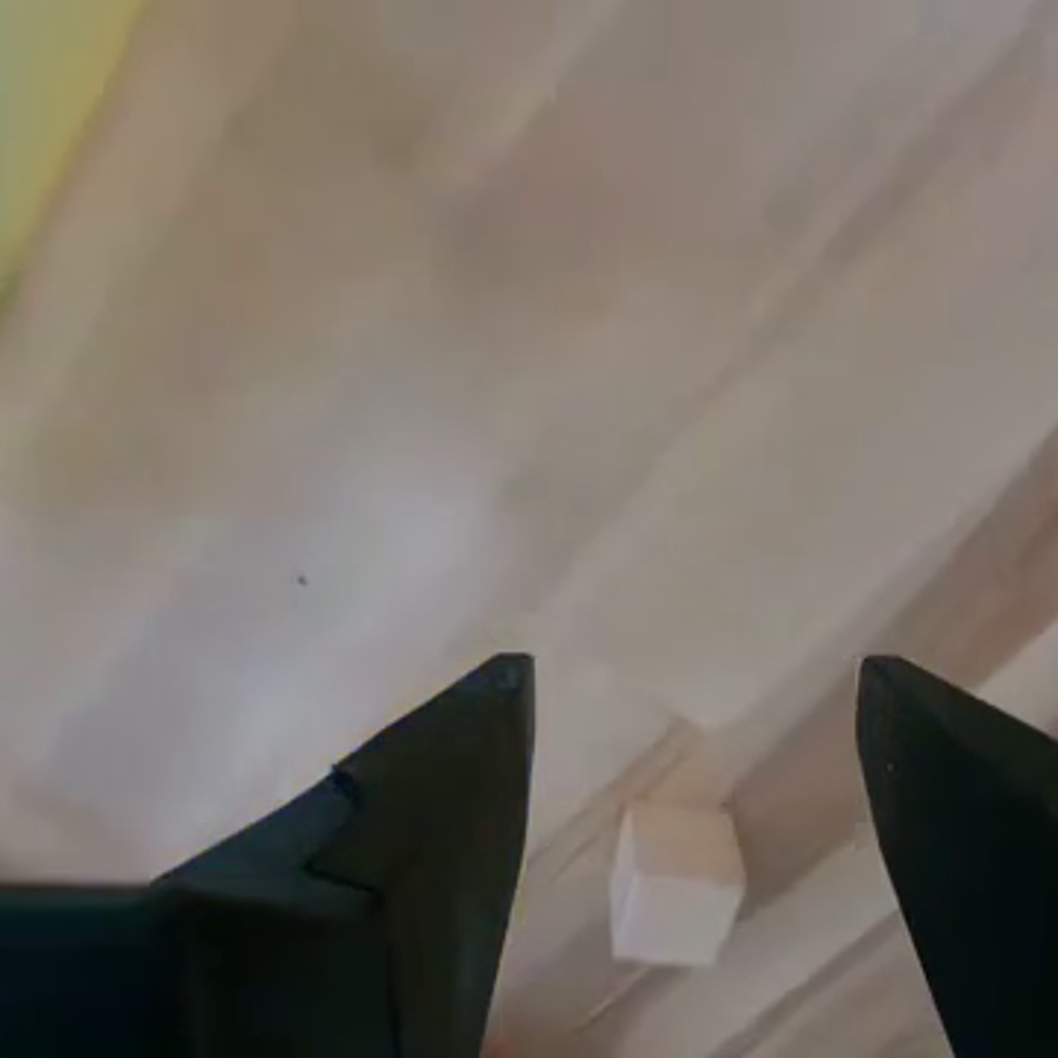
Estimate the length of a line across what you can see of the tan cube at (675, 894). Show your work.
True size ≈ 4.0 cm
Endpoints: (670, 964), (683, 809)
Apparent size = √((683 − 670)² + (964 − 809)²) = 156 px
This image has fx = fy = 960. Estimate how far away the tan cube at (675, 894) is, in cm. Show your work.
Depth = focal length × true size / apparent size = 960 × 4.0 / 156 = 24.6 cm
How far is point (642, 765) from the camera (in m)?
0.259
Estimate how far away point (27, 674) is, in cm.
24.0
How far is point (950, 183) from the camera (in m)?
0.196
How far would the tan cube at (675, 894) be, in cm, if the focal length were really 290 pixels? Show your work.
Depth = focal length × true size / apparent size = 290 × 4.0 / 156 = 7.4 cm
